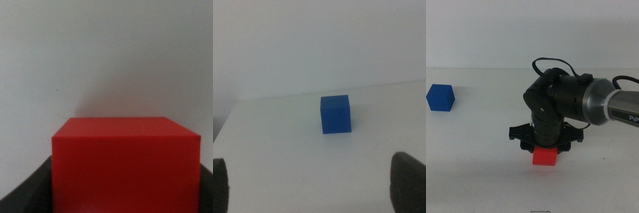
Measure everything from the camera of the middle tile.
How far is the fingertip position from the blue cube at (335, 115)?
34.1cm
